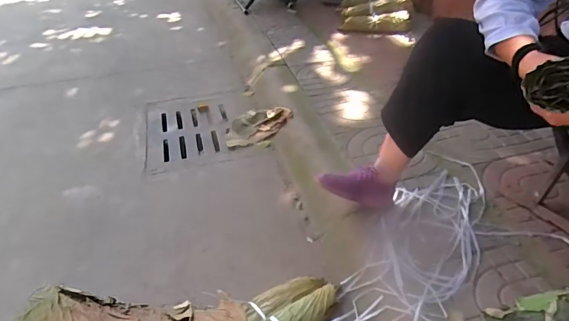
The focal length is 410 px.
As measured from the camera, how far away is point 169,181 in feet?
4.604

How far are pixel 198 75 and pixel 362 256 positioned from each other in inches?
54.17

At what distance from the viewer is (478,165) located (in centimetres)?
125.4

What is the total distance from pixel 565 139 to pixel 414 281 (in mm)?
548

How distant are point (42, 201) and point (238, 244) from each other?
25.86 inches

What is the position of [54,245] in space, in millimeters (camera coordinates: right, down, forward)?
(-656, 243, 1156)

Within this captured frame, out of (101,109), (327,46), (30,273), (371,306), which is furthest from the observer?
(327,46)

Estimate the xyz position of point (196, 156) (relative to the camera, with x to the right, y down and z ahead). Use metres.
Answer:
(-0.329, -0.014, 1.516)

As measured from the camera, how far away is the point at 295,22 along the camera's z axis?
90.49 inches

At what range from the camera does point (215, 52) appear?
2.207 metres

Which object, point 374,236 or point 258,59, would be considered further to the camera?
point 258,59

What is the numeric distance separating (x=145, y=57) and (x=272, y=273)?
1.630 metres

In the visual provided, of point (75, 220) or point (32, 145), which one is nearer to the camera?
point (75, 220)

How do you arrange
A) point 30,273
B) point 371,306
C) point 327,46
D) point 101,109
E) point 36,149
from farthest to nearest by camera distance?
point 327,46 → point 101,109 → point 36,149 → point 30,273 → point 371,306

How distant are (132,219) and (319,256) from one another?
59.5 centimetres

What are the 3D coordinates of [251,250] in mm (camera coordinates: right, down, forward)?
(-96, 259, 1172)

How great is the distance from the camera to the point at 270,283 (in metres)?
1.068

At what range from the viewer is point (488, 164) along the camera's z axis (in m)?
1.256

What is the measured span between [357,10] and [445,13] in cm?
43.8

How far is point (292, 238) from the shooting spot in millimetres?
1192

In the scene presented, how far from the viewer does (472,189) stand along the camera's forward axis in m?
1.159

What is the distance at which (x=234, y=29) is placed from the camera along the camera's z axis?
2345 millimetres
